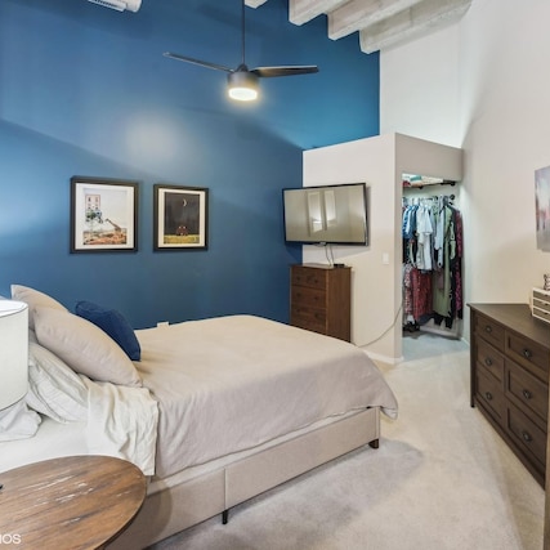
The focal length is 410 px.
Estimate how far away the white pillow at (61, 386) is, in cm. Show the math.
Edges: (32, 340), (84, 420)
Physical span ≈ 35.8 cm
Span in pixels = sqrt((84 - 32)^2 + (420 - 340)^2) = 95 px
Distance = focal length * physical span / span in pixels = 410 * 35.8 / 95 = 154.5 cm
